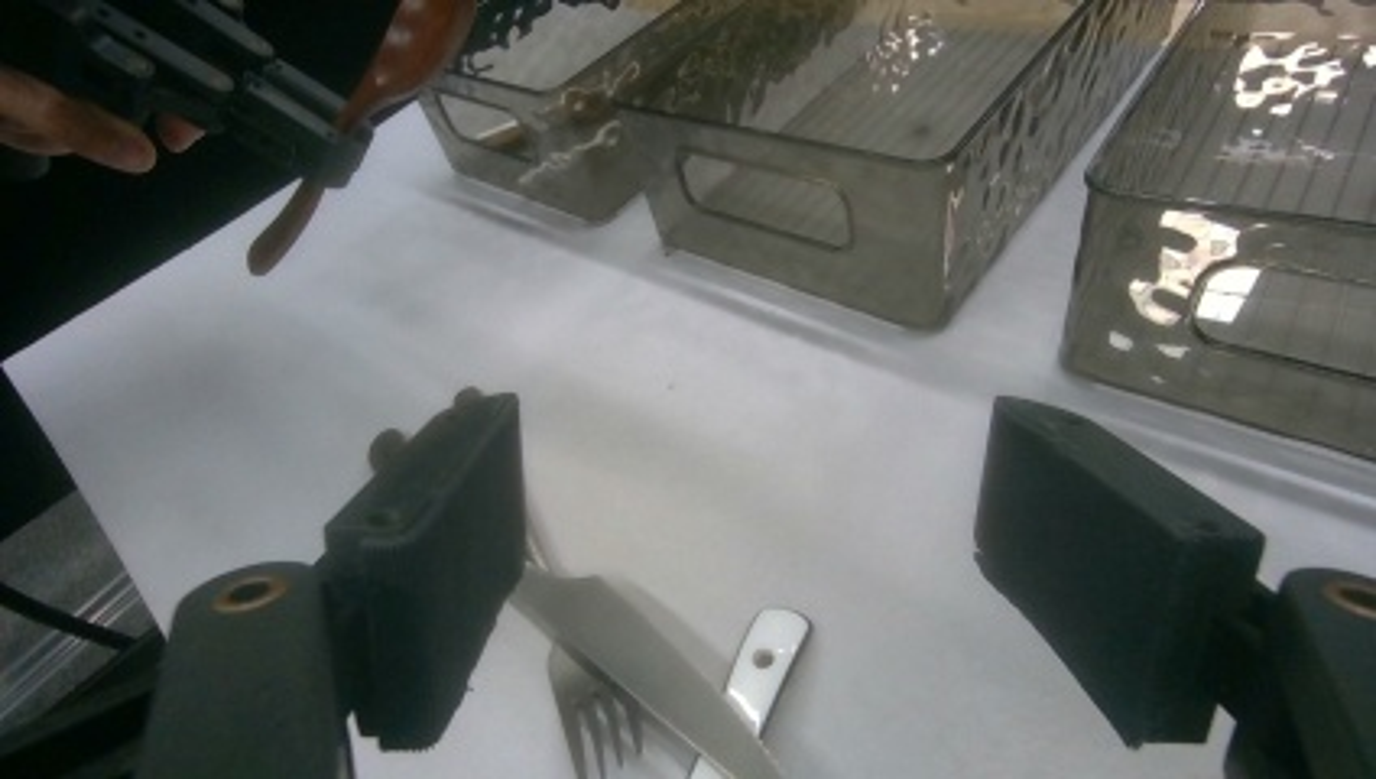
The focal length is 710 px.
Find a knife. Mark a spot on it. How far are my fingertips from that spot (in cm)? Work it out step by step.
Where the fingertips would meet: at (743, 431), depth ≈ 11.2 cm
Knife: at (576, 608), depth ≈ 22.0 cm
Ahead = object depth − fingertip depth = 22.0 − 11.2 = 10.8 cm
Right of the fingertips ≈ -4.4 cm
Down from the fingertips ≈ 6.2 cm
Distance = √(ahead² + right² + down²) = √(10.8² + (-4.4)² + 6.2²) = 13.2 cm
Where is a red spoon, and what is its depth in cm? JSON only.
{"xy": [384, 86], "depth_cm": 23.8}
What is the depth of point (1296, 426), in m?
0.206
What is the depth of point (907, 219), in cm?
23.9
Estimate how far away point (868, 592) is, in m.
0.214
